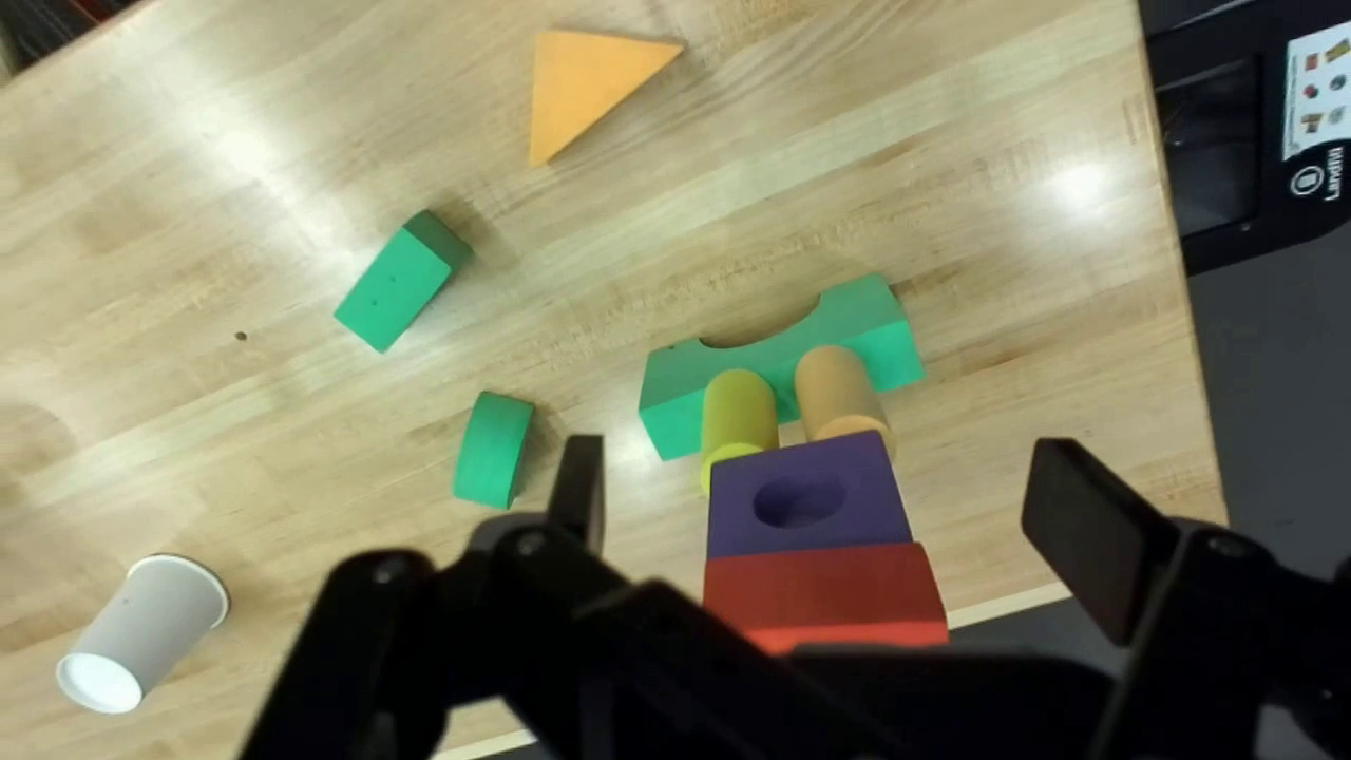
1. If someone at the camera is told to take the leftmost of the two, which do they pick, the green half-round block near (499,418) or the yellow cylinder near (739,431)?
The green half-round block
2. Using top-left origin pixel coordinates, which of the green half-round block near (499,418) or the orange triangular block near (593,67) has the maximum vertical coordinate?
The green half-round block
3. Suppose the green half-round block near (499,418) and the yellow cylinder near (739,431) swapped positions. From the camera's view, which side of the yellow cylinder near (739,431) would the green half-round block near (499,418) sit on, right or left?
Right
